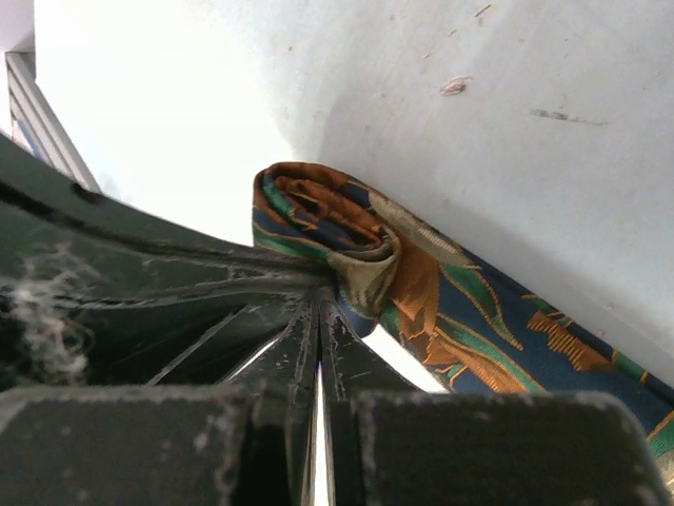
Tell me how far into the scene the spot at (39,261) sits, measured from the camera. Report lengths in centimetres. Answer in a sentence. The z-distance from the camera to the spot at (39,261) is 8.6 cm.
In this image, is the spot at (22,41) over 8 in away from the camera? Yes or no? yes
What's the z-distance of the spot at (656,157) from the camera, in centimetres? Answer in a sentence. The spot at (656,157) lies at roughly 10.8 cm from the camera.
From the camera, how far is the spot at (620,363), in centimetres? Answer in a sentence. From where the picture was taken, the spot at (620,363) is about 12.1 cm away.
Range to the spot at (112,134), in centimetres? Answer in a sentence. Along the camera's viewing axis, the spot at (112,134) is 32.0 cm out.
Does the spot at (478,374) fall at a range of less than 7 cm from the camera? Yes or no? no
